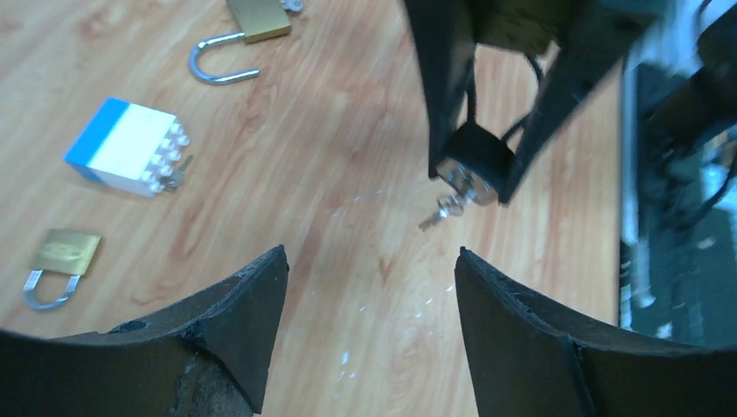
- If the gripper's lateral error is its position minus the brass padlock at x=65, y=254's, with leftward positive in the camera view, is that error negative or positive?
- negative
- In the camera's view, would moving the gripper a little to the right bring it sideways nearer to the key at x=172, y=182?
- no
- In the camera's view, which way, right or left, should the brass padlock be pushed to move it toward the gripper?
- right
